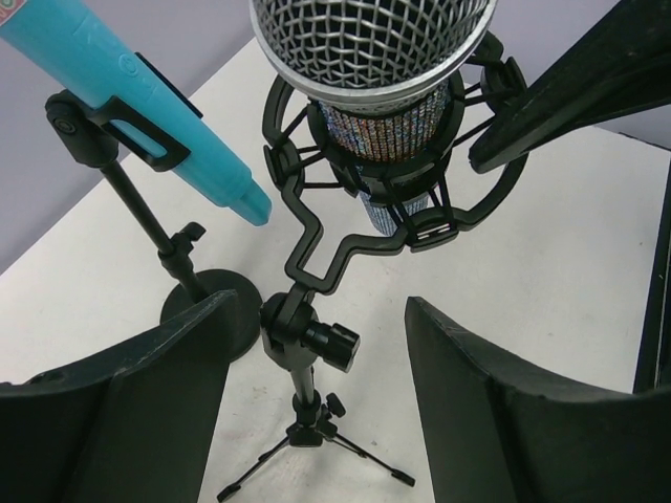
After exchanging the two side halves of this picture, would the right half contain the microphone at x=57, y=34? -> yes
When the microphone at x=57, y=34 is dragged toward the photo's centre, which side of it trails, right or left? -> left
